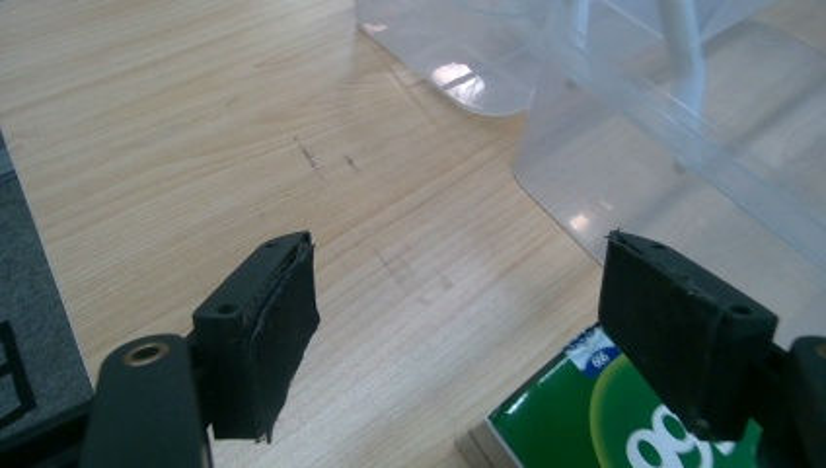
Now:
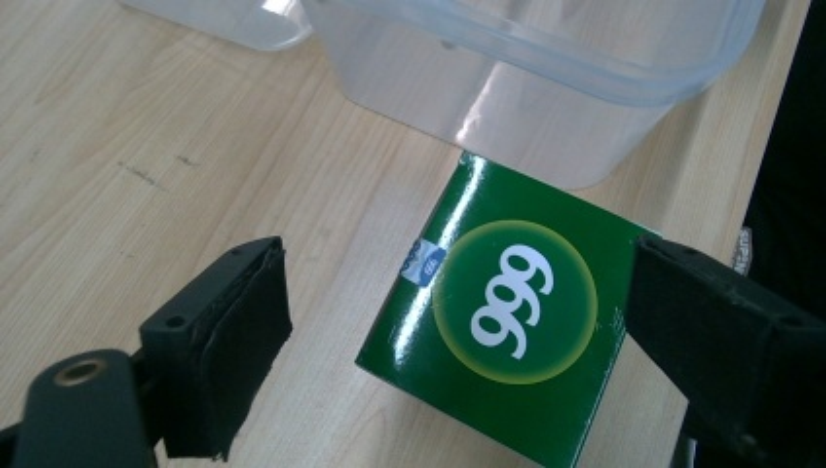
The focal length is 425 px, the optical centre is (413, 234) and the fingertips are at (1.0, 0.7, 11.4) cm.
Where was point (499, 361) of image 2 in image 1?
out of view
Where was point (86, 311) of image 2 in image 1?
[200, 241]
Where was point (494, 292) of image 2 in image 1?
[662, 420]
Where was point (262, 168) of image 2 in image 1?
[413, 200]
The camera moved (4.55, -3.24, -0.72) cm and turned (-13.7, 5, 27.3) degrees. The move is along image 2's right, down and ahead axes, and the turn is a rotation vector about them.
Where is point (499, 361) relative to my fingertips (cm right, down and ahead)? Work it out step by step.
In image 1: out of view, so can't triangulate
Estimated depth ~ 13.8 cm
Right of the camera = (x - centre x) * depth / focal length = (499 - 413) * 13.8 / 425 = 2.8 cm
Down from the camera = (y - centre y) * depth / focal length = (361 - 234) * 13.8 / 425 = 4.1 cm
Offset = (right, down, depth) - fingertips = (2.8, 4.1, 13.8) - (1.0, 0.7, 11.4) = (1.8, 3.4, 2.4) cm
Would closing now pinch that exact spot? no
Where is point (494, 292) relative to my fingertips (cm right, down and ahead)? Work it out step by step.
In image 1: (662, 420)
Lens distortion: small
Corrected for the turn = (662, 420) rotated by (13.7, -5, -27.3) degrees = (636, 194)
Parallax in x = 636 - 494 = 142 px
Pixels from centre = 636 - 413 = 223 px
Depth = (focal length * move right - pixels from centre * move ahead) / parallax = (425 * 4.55 - 223 * (-0.72)) / 142 = (1933.75 - (-160.56)) / 142 = 2094.31 / 142 = 14.7 cm
Right of the camera = (x - centre x) * depth / focal length = (494 - 413) * 14.7 / 425 = 2.8 cm
Down from the camera = (y - centre y) * depth / focal length = (292 - 234) * 14.7 / 425 = 2.0 cm
Offset = (right, down, depth) - fingertips = (2.8, 2.0, 14.7) - (1.0, 0.7, 11.4) = (1.8, 1.3, 3.3) cm
Would closing now pinch that exact spot? no
